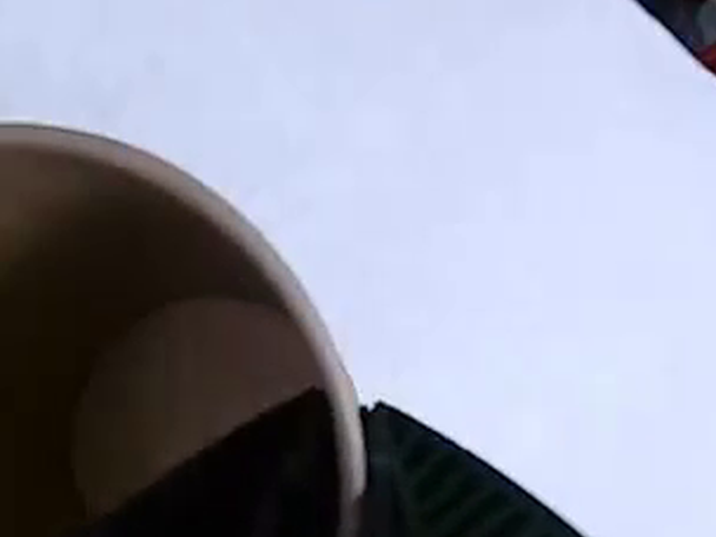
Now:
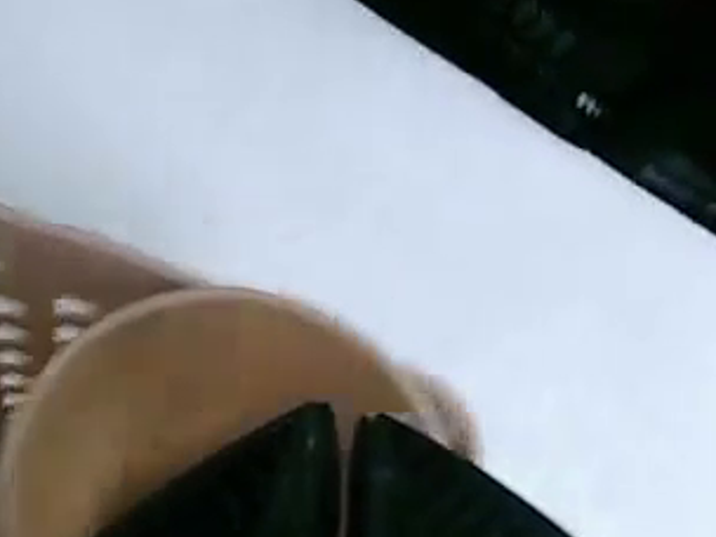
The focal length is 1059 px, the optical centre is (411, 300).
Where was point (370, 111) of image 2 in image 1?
out of view
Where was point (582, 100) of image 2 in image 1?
out of view
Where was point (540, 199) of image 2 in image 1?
out of view
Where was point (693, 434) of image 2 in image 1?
out of view
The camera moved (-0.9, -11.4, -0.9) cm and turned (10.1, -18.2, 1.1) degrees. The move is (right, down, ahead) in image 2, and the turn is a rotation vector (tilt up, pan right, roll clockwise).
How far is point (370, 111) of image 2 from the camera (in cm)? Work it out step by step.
Same point in image 1: out of view, so can't triangulate
Depth ≈ 41.1 cm
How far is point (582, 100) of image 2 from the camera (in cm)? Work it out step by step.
Same point in image 1: out of view, so can't triangulate
Depth ≈ 74.8 cm
